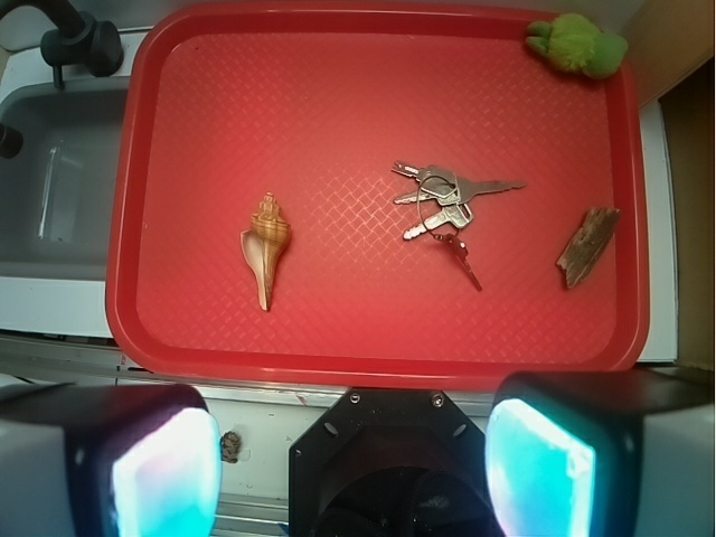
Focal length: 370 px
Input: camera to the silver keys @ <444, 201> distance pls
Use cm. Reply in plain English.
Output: The depth at the silver keys @ <444, 201> is 28.6 cm.
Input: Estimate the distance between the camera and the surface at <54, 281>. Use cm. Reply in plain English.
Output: The depth of the surface at <54, 281> is 30.4 cm.
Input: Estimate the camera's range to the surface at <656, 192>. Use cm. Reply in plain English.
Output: From the viewpoint of this photo, the surface at <656, 192> is 28.4 cm away.
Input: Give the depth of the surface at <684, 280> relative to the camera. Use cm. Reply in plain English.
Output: The range from the camera to the surface at <684, 280> is 27.6 cm.
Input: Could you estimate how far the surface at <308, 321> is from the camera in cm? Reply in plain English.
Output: The surface at <308, 321> sits 28.7 cm from the camera.
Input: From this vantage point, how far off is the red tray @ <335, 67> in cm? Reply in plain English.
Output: Measured from the camera, the red tray @ <335, 67> is 30.1 cm away.
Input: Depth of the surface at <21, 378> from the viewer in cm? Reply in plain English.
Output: Measured from the camera, the surface at <21, 378> is 29.5 cm away.
